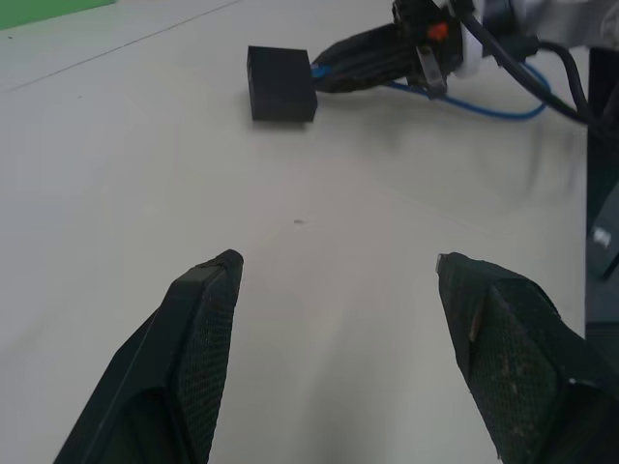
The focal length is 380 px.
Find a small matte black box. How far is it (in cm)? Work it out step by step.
Pixel: (282, 94)
Opposite edges: (249, 84), (312, 84)
Size in pixels = 312 - 249 = 63 px
Actual size ≈ 4.4 cm
Distance from the camera = focal length · actual size / size in pixels = 380 · 4.4 / 63 = 26.5 cm
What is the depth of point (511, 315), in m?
0.067
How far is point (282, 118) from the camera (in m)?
0.263
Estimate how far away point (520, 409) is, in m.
0.064
